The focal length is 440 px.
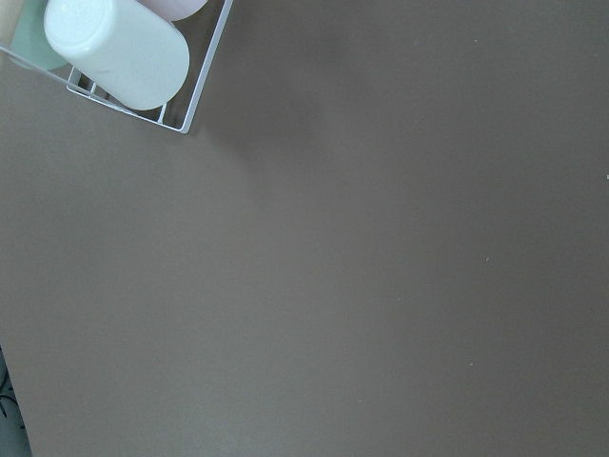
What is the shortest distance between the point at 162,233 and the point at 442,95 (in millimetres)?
307

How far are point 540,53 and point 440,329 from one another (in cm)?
27.3

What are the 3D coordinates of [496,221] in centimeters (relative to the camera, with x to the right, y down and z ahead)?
(17.9, -0.9, 41.5)

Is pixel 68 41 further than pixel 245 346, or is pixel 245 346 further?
pixel 245 346

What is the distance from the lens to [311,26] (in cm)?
42.9

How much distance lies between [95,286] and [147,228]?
0.083 m

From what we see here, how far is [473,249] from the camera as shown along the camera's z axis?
0.418 m

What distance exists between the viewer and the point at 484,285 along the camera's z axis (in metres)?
0.418

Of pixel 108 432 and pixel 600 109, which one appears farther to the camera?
pixel 108 432

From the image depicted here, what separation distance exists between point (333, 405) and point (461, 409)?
123 millimetres

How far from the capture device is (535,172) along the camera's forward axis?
0.410 metres

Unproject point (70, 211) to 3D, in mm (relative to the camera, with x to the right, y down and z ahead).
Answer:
(-246, -20, 465)

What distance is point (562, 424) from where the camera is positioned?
413mm

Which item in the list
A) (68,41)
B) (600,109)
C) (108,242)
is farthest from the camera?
(108,242)

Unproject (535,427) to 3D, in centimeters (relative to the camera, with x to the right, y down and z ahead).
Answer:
(21.8, 18.5, 41.7)

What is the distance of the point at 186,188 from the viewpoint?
0.449 metres

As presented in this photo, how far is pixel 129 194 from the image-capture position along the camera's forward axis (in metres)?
0.456

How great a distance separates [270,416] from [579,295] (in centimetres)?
31.8

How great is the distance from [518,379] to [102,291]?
0.423 metres

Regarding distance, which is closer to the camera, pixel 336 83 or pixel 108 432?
pixel 336 83

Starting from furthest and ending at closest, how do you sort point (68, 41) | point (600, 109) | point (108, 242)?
1. point (108, 242)
2. point (600, 109)
3. point (68, 41)

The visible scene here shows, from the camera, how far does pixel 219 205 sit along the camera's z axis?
44.6 cm

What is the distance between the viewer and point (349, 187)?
430 millimetres
